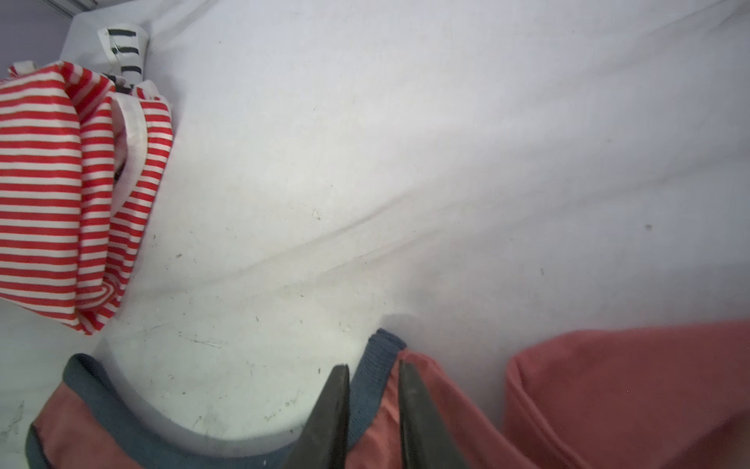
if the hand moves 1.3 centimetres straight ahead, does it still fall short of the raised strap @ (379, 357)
Yes.

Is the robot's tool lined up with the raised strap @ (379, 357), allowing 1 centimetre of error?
No.

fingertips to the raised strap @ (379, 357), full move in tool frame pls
0.5 centimetres right, then 2.2 centimetres down, then 2.6 centimetres forward.

